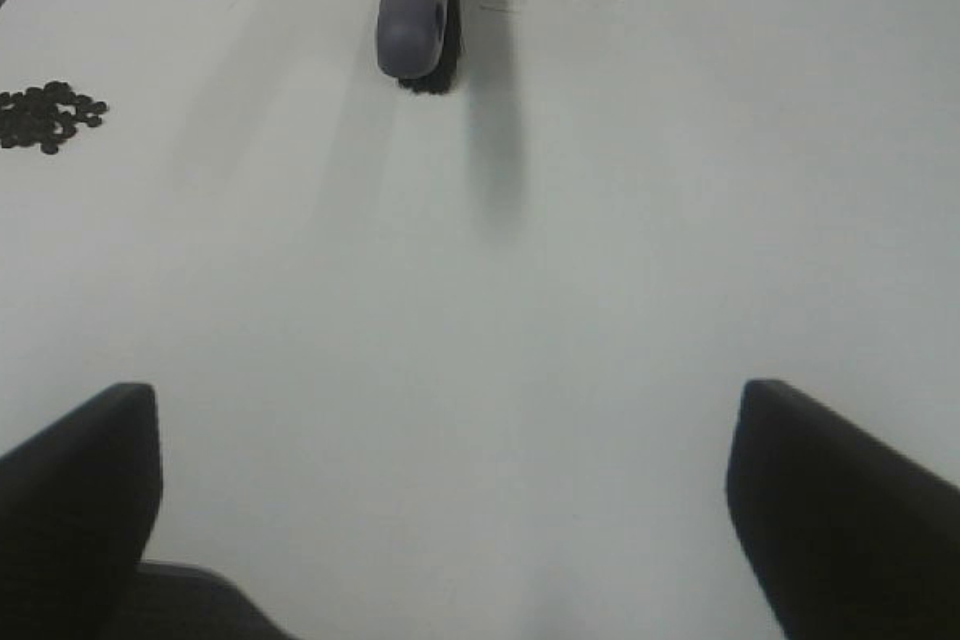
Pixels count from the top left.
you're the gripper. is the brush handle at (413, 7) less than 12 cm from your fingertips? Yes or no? no
